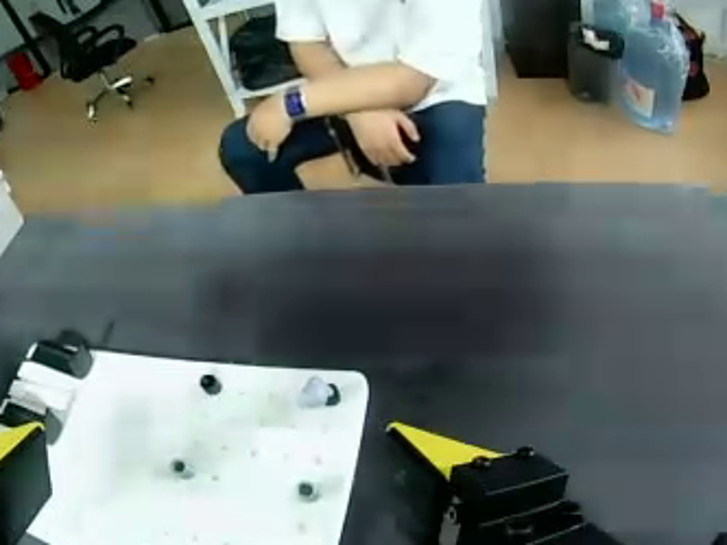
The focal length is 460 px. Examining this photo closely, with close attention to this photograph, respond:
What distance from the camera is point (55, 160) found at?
7.381ft

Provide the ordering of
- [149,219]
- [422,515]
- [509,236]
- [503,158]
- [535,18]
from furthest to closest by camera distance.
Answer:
1. [535,18]
2. [503,158]
3. [149,219]
4. [509,236]
5. [422,515]

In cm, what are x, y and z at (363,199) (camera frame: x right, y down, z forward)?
(0.1, -6.2, 39.5)

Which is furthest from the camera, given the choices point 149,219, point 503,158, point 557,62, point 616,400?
point 557,62

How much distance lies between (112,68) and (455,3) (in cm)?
349.8

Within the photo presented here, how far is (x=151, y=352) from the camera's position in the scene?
1.062ft

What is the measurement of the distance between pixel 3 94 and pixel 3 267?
16.060 ft

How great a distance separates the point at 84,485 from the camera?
0.246 meters

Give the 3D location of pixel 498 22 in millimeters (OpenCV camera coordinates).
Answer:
(720, -1149, 1915)

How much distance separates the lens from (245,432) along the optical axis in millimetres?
265

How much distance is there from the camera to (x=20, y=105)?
10.703 feet

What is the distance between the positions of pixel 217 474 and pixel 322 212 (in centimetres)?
23.1

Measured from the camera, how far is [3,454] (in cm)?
6.4

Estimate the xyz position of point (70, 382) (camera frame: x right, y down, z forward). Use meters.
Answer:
(-0.225, 0.090, 0.303)

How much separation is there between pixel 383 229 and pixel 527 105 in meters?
1.672

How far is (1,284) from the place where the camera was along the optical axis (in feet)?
1.362

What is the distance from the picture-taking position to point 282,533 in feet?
0.727

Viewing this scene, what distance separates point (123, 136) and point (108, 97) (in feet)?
2.571

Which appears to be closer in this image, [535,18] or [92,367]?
[92,367]

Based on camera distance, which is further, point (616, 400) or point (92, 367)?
point (92, 367)

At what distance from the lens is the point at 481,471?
3.27 inches

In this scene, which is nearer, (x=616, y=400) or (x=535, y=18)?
(x=616, y=400)

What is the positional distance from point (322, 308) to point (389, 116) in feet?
1.806
